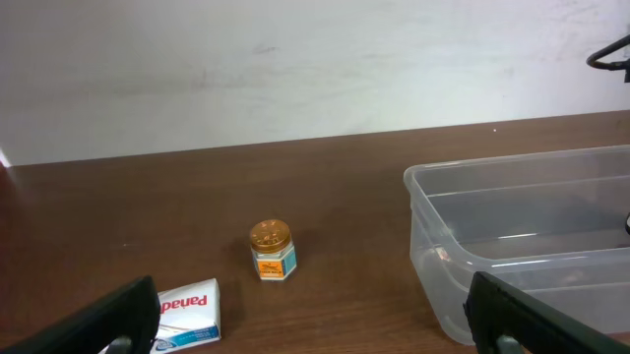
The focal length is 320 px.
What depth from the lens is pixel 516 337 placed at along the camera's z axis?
0.241 ft

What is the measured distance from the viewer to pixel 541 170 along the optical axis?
0.299 m

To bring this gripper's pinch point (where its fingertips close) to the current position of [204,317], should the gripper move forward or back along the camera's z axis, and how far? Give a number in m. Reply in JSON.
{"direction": "forward", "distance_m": 0.159}

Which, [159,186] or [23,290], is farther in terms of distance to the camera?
[159,186]

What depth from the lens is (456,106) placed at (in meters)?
0.616

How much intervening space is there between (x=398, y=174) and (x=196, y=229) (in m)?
0.293

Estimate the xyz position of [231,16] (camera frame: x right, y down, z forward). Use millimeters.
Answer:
(-138, -264, 519)

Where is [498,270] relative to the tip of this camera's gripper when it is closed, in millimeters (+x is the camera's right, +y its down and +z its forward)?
(108, 21, 91)

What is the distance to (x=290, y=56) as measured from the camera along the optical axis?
0.553m

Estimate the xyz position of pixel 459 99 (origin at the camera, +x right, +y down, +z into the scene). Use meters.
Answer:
(0.274, -0.150, 0.610)

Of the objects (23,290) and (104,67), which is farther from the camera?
(104,67)

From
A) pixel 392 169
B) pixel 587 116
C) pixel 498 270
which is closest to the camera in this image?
pixel 498 270

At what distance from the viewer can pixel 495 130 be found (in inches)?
23.36

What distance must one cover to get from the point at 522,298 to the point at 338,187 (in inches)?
15.23

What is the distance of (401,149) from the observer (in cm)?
55.2

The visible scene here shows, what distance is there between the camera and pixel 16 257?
377 mm

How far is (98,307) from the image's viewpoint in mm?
73

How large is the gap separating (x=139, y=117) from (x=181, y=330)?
0.461m

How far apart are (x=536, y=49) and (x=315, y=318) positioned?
61.6cm

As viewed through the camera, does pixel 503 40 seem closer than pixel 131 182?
No

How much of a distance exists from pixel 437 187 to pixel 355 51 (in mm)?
347

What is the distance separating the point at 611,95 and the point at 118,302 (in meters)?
0.861

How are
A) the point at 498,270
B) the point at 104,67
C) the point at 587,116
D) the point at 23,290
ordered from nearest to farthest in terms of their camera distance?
the point at 498,270, the point at 23,290, the point at 104,67, the point at 587,116

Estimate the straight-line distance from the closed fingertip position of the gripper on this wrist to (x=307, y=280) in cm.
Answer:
23.0

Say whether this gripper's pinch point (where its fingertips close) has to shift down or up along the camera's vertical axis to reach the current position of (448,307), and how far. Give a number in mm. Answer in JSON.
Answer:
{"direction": "down", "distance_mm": 67}

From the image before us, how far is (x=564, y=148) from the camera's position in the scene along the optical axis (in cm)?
51.3

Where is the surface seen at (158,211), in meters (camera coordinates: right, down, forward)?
(-0.217, 0.047, 0.438)
